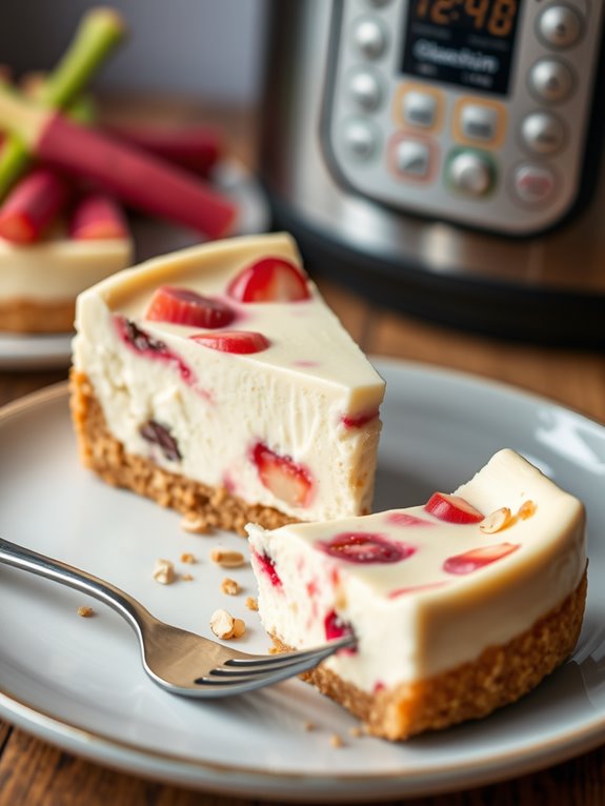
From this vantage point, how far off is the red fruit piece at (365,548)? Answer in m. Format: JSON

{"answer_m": 0.417}

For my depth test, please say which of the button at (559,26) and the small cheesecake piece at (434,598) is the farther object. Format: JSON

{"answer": "button"}

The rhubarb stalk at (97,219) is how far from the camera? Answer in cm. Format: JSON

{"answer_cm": 63.1}

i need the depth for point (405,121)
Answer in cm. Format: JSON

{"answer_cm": 58.6}

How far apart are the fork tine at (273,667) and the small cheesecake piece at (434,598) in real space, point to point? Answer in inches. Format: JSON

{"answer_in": 1.7}

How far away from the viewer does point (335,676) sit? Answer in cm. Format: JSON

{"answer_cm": 41.5}

